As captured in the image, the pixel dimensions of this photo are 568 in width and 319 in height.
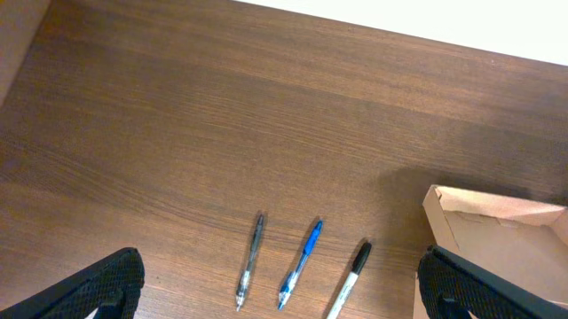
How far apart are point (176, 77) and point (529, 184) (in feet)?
2.06

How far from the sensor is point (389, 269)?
17.30 inches

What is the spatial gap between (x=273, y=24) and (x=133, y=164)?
0.35 meters

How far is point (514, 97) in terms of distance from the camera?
0.51 m

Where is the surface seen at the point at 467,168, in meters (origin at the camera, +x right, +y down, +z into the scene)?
(0.303, 0.015, 0.476)

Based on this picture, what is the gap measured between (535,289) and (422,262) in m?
0.37

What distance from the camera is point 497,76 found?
515mm

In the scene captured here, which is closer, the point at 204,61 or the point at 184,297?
the point at 184,297

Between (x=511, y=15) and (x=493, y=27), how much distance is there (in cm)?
3.0

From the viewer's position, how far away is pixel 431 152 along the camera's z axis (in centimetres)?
48.2

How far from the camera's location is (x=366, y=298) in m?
0.43

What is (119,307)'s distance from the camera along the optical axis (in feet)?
0.27

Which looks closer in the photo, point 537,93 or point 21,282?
point 21,282

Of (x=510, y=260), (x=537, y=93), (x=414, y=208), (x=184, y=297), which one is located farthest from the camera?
(x=537, y=93)

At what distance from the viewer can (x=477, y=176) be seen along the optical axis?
1.551 feet

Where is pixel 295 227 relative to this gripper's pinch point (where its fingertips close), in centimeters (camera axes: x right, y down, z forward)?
(1.8, 7.2, 35.9)

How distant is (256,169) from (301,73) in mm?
191

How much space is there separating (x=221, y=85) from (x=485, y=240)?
0.47 metres

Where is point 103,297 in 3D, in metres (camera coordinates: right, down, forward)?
(-0.048, 0.036, 0.075)

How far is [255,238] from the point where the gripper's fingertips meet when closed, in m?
0.36

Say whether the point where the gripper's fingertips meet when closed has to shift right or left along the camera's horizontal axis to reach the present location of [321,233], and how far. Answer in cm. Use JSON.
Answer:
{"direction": "right", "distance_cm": 5.8}

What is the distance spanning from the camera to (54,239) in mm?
450

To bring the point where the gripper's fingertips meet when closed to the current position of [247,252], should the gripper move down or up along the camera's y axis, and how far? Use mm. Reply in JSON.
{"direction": "down", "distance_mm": 110}

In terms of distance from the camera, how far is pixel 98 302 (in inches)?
2.90

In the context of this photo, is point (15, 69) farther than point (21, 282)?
Yes

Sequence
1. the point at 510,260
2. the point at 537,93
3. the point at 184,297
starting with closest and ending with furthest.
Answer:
the point at 510,260 → the point at 184,297 → the point at 537,93

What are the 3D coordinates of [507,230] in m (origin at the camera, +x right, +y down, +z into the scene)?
(0.326, 0.104, 0.419)
